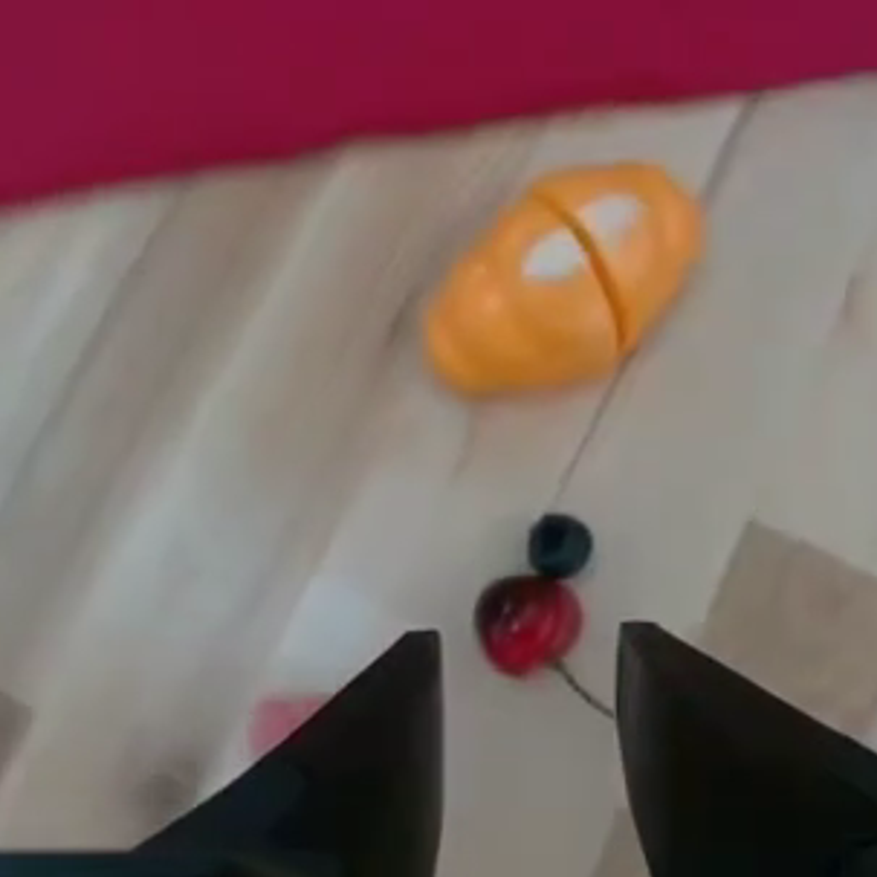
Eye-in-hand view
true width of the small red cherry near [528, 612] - 2.3 centimetres.
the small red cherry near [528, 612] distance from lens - 20.2 centimetres.
